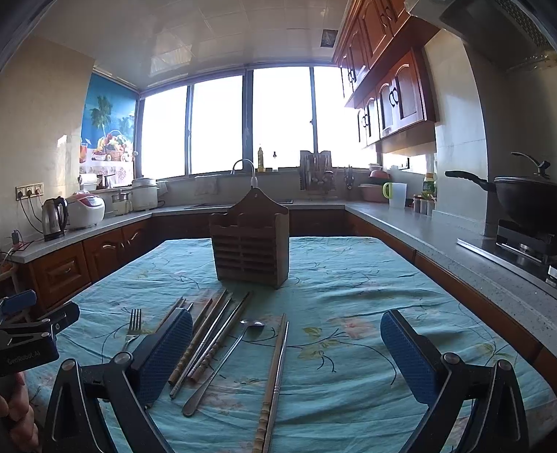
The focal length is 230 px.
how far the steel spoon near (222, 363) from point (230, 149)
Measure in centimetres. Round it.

220

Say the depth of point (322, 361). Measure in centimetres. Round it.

22

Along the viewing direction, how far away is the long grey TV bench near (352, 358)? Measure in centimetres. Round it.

No long grey TV bench in view.

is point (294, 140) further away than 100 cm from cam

Yep.

